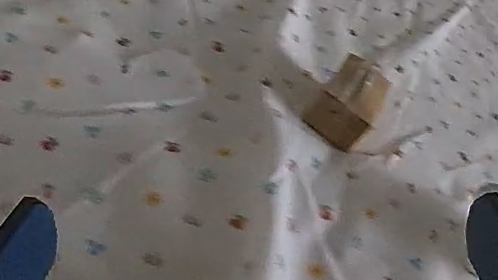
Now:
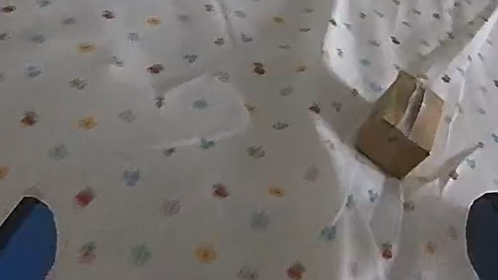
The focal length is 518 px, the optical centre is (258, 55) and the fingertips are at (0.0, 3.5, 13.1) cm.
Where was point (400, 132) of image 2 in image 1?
[342, 104]
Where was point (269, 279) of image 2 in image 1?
[211, 226]
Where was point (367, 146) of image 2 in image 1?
[314, 120]
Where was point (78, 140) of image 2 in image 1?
[46, 97]
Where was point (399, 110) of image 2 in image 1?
[343, 85]
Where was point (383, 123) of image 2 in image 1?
[327, 95]
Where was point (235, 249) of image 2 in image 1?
[181, 198]
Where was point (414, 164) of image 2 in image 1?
[356, 137]
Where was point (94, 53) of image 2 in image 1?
[67, 25]
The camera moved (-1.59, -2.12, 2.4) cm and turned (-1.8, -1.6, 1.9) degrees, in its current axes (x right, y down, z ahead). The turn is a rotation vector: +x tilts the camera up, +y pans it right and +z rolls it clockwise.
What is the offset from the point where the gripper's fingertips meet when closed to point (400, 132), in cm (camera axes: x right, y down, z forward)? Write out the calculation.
In image 1: (342, 104)
Lens distortion: small
With the camera's turn undone = (342, 104) rotated by (1.8, 1.6, -1.9) degrees = (358, 85)
Parallax in y = 85 - 132 = -47 px
Pixels from centre = 85 - 55 = 30 px
Depth = (focal length · move down - pixels from centre · move ahead) / parallax = (518 · (-2.12) - 30 · 2.4) / (-47) = (-1098.16 - 72) / (-47) = -1170.16 / (-47) = 24.9 cm
Right of the camera ≈ 7.1 cm
Down from the camera ≈ 3.8 cm
Offset = (right, down, depth) - fingertips = (7.1, 3.8, 24.9) - (0.0, 3.5, 13.1) = (7.1, 0.3, 11.8) cm
Between the fingers? no
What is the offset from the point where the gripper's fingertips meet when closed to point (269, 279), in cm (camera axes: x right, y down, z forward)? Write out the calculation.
In image 1: (211, 226)
Lens distortion: too large to triangulate
Estimated depth ≈ 18.9 cm
Right of the camera ≈ 0.4 cm
Down from the camera ≈ 8.7 cm
Offset = (right, down, depth) - fingertips = (0.4, 8.7, 18.9) - (0.0, 3.5, 13.1) = (0.4, 5.2, 5.8) cm
Between the fingers? no
